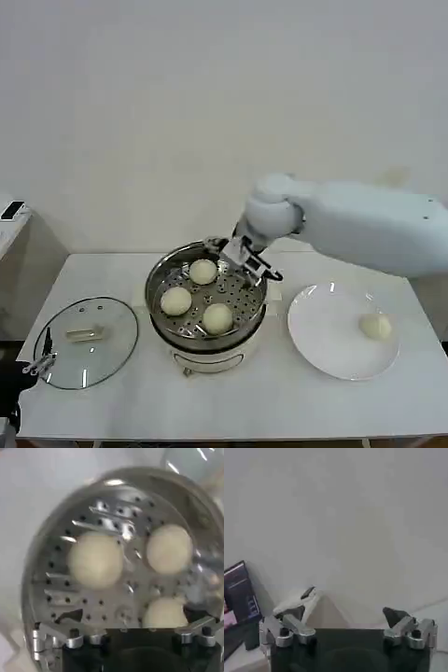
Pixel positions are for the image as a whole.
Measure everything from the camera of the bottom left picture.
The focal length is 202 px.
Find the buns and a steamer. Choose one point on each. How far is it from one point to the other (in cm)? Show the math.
Buns: pixel (97, 559), depth ≈ 23.9 cm
Steamer: pixel (38, 588), depth ≈ 26.2 cm
Difference in the image plane ≈ 8.8 cm
Depth difference = 26.2 - 23.9 = 2.3 cm
Straight-line distance = √(difference in the image plane² + depth difference²) = √(8.8² + 2.3²) = 9.1 cm
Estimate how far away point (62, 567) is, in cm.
27.2
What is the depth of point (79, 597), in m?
0.288
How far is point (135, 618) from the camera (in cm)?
32.9
